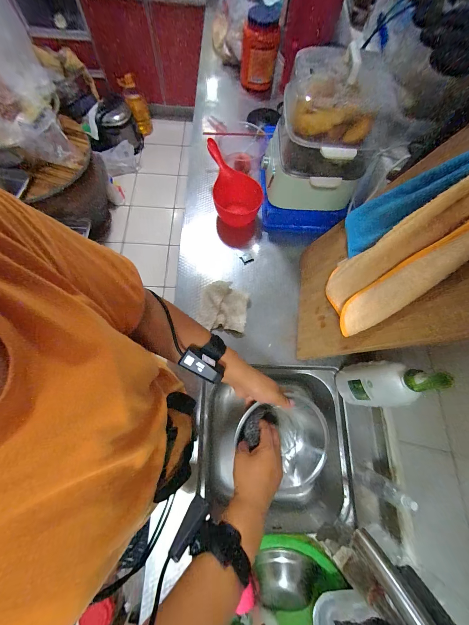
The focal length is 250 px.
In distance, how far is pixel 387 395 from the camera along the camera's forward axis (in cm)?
48.3

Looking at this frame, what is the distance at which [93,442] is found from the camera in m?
0.20

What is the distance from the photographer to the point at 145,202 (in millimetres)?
1734

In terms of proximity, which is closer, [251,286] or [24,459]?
[24,459]

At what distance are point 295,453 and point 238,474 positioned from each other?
0.589 feet

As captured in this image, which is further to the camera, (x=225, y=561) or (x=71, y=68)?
(x=71, y=68)

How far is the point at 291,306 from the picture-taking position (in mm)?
693

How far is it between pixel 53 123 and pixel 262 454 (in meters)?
1.39

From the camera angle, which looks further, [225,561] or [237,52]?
[237,52]

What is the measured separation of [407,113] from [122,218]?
1.65 m

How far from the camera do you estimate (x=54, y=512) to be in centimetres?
17.7

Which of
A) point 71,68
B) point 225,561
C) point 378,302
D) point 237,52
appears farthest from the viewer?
point 71,68

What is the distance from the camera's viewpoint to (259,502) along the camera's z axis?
1.144ft

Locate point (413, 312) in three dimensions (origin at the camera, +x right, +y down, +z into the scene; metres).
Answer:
(0.286, 0.001, 0.394)

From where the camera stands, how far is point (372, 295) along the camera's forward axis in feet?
1.49

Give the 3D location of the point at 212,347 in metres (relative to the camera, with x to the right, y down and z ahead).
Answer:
(-0.036, 0.058, 0.409)

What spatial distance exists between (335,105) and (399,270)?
34.8cm

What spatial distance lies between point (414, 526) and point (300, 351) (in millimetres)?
418

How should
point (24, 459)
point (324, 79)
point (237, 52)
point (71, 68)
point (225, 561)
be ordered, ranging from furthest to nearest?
point (71, 68) → point (237, 52) → point (324, 79) → point (225, 561) → point (24, 459)

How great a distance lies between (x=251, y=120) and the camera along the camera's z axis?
804 mm

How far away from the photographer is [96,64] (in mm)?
1661

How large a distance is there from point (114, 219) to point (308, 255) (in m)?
1.50

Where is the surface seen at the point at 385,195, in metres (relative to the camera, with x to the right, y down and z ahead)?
(0.280, -0.217, 0.456)
